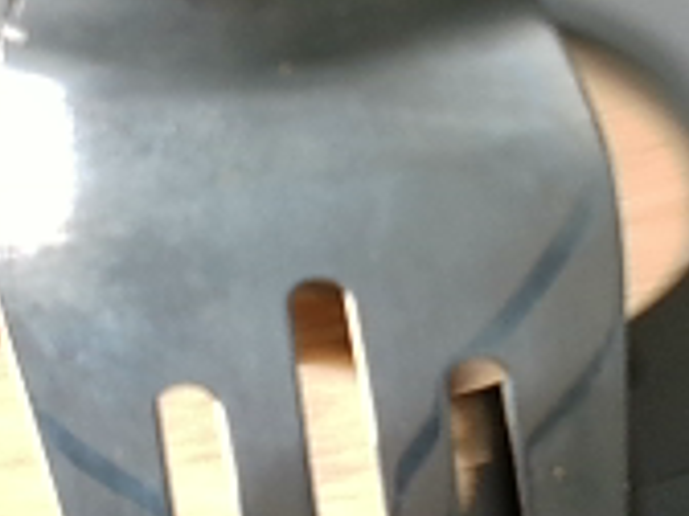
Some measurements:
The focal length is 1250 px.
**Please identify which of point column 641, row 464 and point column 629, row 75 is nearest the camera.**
Point column 629, row 75

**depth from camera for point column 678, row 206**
Roughly 24.5 centimetres

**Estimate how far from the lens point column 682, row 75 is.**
Roughly 24.0 centimetres

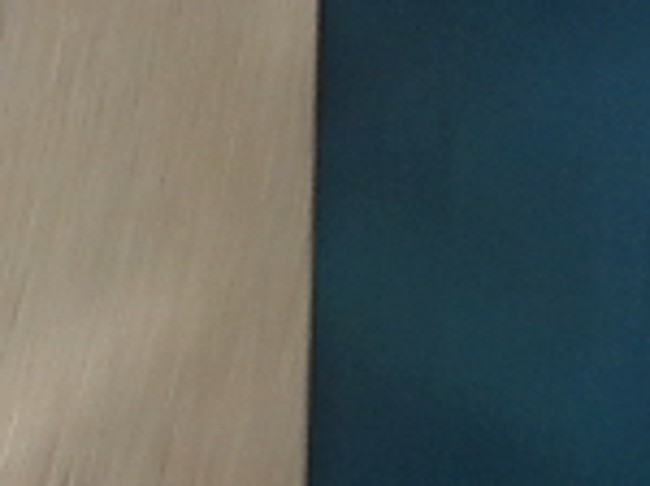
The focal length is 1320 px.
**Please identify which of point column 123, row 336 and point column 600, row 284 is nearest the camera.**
Point column 123, row 336

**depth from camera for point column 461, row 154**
Roughly 56.7 centimetres

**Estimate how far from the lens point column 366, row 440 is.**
Roughly 61.6 centimetres

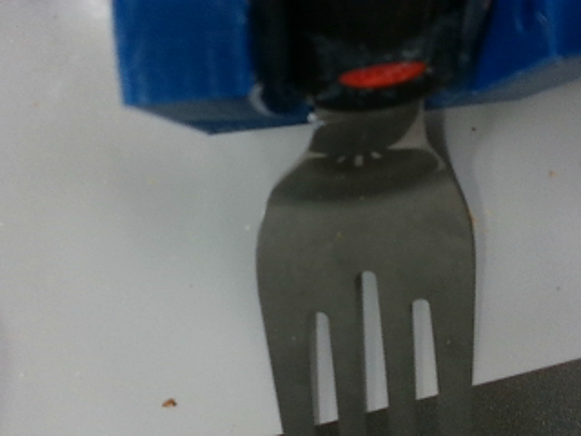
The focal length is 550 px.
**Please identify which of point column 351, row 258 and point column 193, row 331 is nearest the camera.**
Point column 351, row 258

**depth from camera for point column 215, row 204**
Roughly 10.8 centimetres

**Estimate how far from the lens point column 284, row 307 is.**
Roughly 11.5 centimetres

